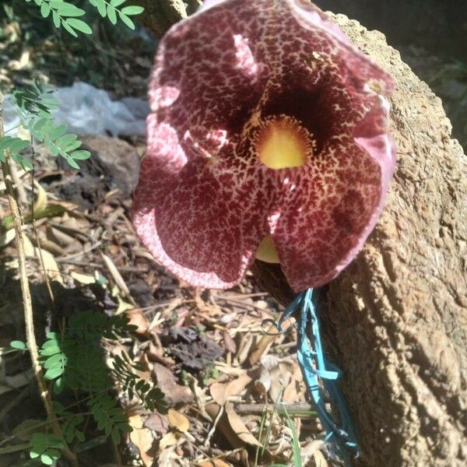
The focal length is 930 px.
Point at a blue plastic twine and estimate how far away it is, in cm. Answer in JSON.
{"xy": [321, 376], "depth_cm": 66.8}
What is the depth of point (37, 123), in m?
0.698
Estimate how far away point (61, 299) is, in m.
0.900
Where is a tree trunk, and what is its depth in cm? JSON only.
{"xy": [409, 289], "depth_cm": 64.1}
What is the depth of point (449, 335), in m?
0.634
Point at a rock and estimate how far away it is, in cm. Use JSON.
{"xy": [102, 172], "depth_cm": 108.8}
